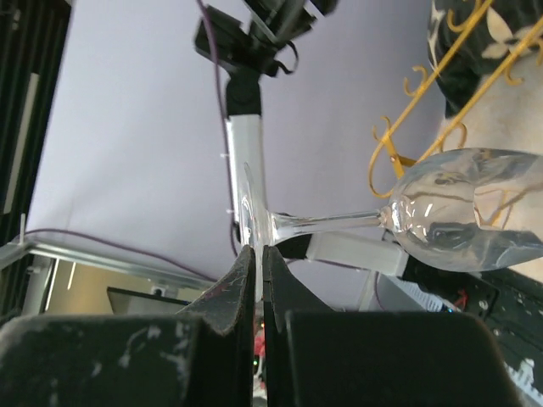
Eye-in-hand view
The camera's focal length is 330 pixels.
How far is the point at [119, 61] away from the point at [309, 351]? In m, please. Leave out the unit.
0.894
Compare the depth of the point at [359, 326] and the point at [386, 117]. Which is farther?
point at [386, 117]
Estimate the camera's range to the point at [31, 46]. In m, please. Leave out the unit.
2.358
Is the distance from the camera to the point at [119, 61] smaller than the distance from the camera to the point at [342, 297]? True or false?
true
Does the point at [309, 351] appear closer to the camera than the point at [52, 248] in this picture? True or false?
true
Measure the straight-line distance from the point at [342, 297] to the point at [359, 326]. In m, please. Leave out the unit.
1.012
